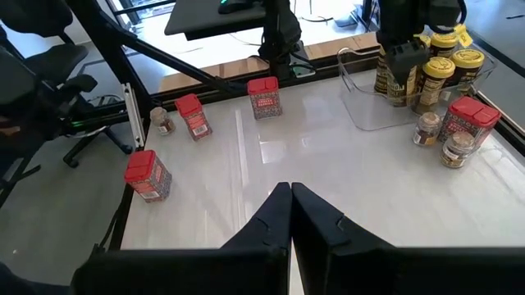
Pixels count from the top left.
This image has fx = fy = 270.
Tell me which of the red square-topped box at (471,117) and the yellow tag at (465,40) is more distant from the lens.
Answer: That would be the yellow tag.
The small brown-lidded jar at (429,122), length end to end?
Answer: It comes to about 0.062 m.
